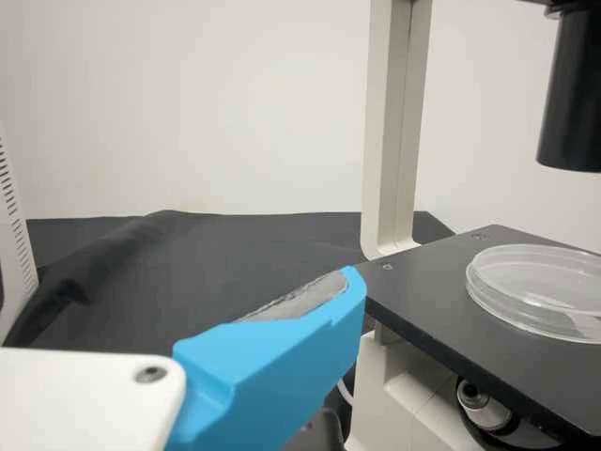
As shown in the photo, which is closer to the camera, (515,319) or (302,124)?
(515,319)

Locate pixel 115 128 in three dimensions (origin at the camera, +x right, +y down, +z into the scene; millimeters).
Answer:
(-440, -228, 974)

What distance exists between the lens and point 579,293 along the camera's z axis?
0.767ft

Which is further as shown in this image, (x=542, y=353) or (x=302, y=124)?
(x=302, y=124)

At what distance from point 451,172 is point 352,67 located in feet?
1.058

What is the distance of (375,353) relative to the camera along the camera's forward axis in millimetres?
305

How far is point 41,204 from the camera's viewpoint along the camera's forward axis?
104.4 cm

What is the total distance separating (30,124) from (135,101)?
0.260 meters

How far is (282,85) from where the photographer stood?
928 mm

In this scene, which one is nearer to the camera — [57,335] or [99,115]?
[57,335]

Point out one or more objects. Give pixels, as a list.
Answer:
- screw (151, 375)

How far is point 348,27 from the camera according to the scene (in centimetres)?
88.8

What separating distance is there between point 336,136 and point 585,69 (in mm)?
787

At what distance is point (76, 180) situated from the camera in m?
1.022

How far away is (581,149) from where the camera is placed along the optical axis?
0.651 feet

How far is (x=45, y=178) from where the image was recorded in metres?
1.019

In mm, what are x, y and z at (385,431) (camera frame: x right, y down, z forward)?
(62, 152, 303)

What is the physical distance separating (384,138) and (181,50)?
755 millimetres
